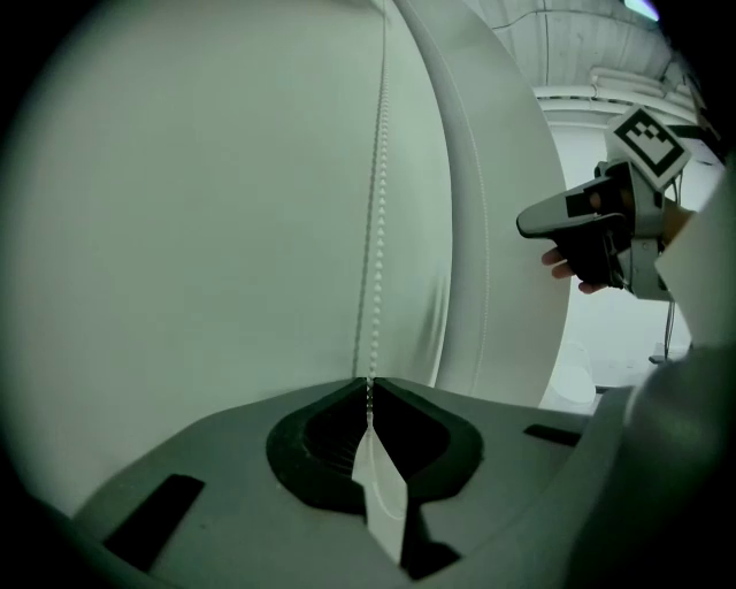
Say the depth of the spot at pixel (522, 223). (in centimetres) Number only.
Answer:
13.4
